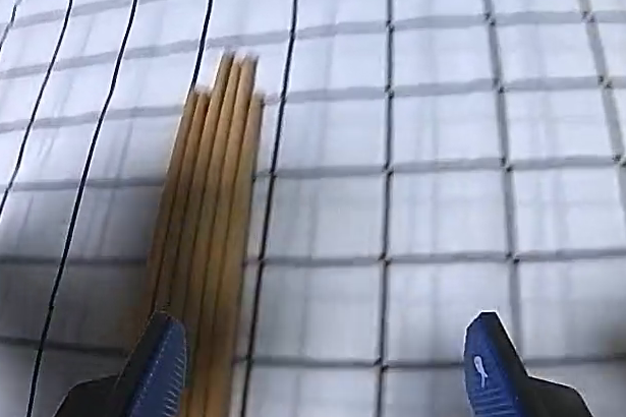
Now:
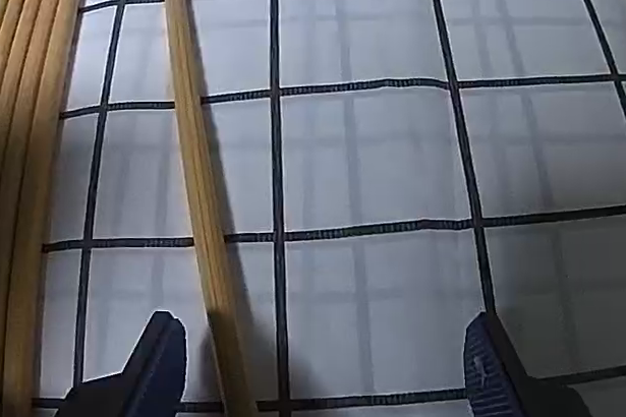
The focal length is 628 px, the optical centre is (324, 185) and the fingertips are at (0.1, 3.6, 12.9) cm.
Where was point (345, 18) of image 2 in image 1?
[438, 200]
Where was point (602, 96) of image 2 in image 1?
[624, 268]
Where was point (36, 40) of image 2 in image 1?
[207, 199]
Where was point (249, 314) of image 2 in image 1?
[356, 416]
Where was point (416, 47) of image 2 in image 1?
[490, 227]
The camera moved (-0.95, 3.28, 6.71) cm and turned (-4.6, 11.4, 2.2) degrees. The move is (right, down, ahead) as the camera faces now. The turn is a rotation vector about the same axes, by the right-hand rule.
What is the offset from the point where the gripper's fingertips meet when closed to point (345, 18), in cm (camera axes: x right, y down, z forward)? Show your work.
Same point in image 1: (438, 200)
Lens distortion: small
Without the rotation = (438, 200) rotated by (4.6, -11.4, -2.2) degrees = (311, 148)
Parallax in y = 148 − 18 = 130 px
Pixels from centre = 148 − 185 = -37 px
Depth = (focal length × move down − pixels from centre × move ahead) / parallax = (628 × 3.28 − (-37) × 6.71) / 130 = (2059.84 − (-248.27)) / 130 = 2308.11 / 130 = 17.8 cm
Right of the camera ≈ 0.6 cm
Down from the camera ≈ -4.9 cm
From the fingertips = (right, down, depth) − fingertips = (0.6, -4.9, 17.8) − (0.1, 3.6, 12.9) = (0.5, -8.5, 4.9) cm
Would the fingertips close on that exact spot? no
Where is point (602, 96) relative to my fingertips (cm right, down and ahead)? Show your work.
Same point in image 1: (624, 268)
Lens distortion: too large to triangulate
Depth ≈ 15.6 cm
Right of the camera ≈ 7.5 cm
Down from the camera ≈ -2.4 cm
From the fingertips = (right, down, depth) − fingertips = (7.5, -2.4, 15.6) − (0.1, 3.6, 12.9) = (7.4, -6.0, 2.7) cm
Would the fingertips close on that exact spot? no
